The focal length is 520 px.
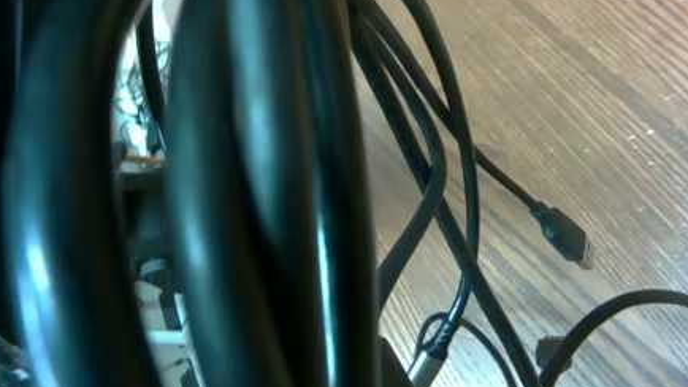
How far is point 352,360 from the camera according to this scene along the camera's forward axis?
68mm

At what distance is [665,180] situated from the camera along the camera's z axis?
30.1cm

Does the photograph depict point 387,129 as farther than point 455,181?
Yes

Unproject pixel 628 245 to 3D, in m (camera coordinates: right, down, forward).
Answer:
(0.173, 0.031, 0.307)

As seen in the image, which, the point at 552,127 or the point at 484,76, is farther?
the point at 484,76

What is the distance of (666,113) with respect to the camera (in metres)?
0.307

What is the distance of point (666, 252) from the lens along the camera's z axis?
29.3 cm

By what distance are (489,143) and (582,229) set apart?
0.095m

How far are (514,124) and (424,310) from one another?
155 millimetres

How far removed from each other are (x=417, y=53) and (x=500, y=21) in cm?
7.8

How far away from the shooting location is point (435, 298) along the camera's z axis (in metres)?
0.389

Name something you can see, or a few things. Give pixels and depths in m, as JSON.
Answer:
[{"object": "silvery-tipped plug", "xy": [565, 233], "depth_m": 0.334}]

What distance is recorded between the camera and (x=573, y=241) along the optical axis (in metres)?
0.329

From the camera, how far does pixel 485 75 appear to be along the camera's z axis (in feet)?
1.312

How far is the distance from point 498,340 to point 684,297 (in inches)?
4.54

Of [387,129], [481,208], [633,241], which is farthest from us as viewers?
[387,129]

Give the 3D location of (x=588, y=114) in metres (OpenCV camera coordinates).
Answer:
(0.165, -0.053, 0.339)

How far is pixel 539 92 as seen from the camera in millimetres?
366
